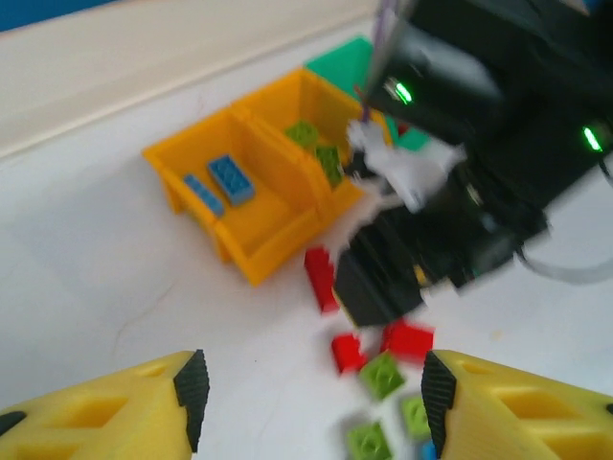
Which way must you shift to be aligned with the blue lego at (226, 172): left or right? left
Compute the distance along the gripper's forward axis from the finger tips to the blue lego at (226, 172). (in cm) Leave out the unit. 36.8
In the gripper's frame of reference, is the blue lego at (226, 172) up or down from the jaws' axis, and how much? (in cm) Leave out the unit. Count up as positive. -6.3
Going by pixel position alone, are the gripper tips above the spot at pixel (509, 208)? no
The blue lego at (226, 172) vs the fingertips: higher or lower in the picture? higher
